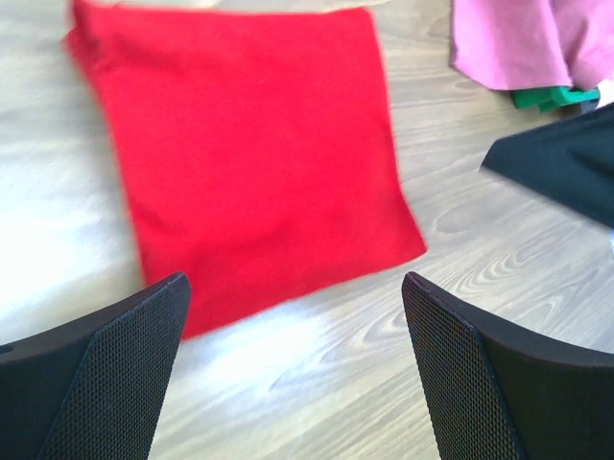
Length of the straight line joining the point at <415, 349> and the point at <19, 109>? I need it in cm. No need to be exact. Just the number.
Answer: 25
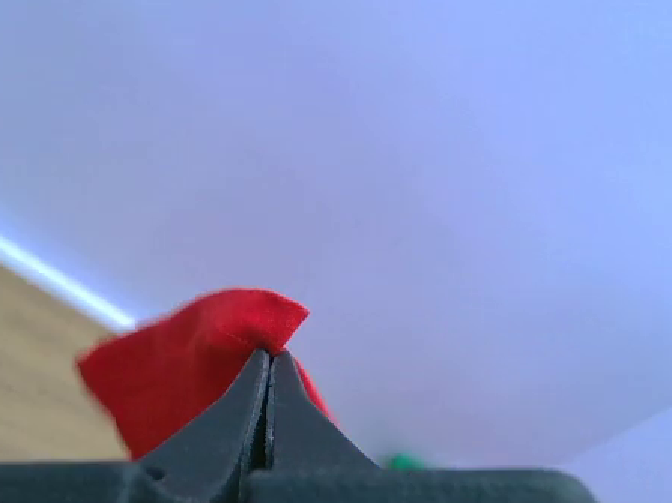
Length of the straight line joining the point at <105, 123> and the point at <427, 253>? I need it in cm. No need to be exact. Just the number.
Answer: 40
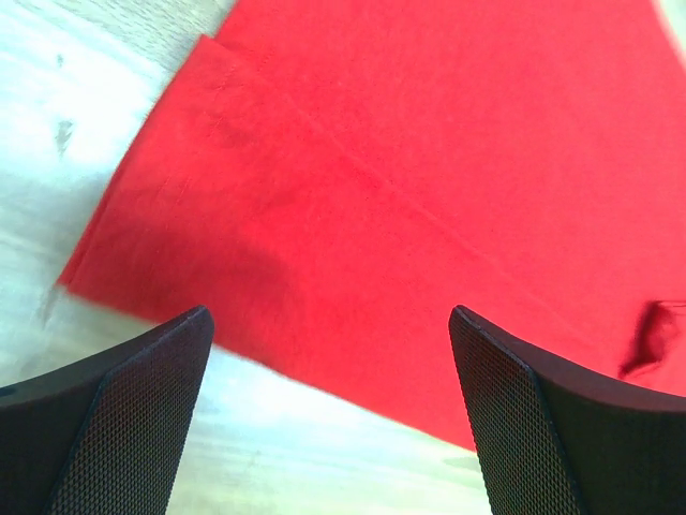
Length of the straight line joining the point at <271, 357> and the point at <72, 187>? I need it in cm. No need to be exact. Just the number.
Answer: 11
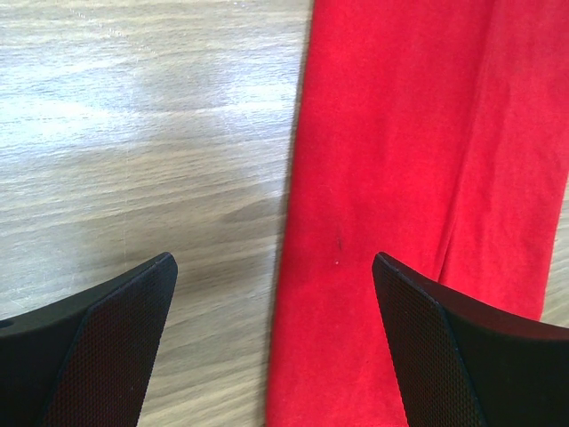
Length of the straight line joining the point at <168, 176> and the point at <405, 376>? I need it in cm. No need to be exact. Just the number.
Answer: 13
